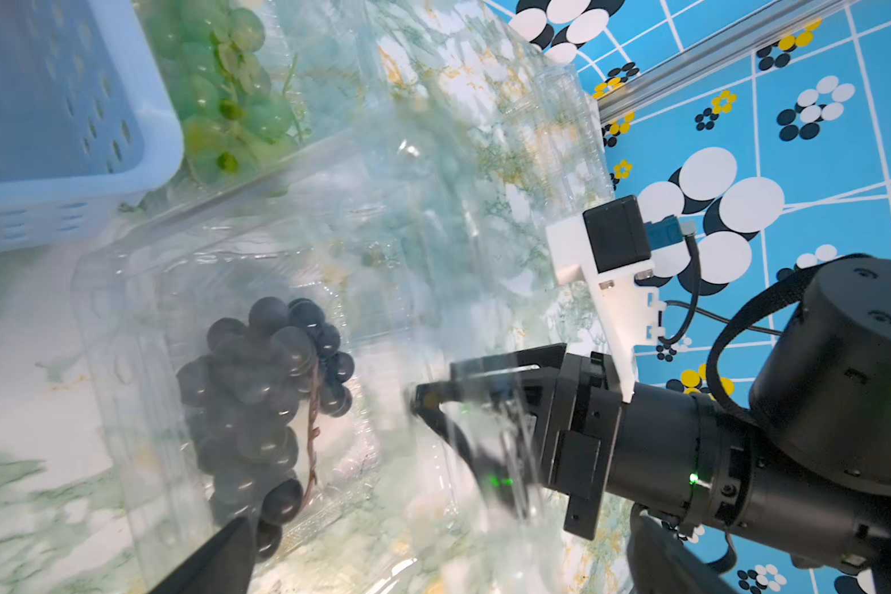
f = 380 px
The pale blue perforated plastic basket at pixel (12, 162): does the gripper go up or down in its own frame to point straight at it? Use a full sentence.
For pointing at the pale blue perforated plastic basket at pixel (12, 162), the required vertical shift in the tool frame is up.
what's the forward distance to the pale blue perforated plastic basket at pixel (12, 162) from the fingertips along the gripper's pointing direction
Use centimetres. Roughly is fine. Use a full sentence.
Only counting the approach direction, the pale blue perforated plastic basket at pixel (12, 162) is forward of the fingertip plane by 10 cm.
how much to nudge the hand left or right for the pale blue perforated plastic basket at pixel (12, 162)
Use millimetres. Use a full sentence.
The side-to-side move that centers the gripper on the pale blue perforated plastic basket at pixel (12, 162) is 173 mm to the left.
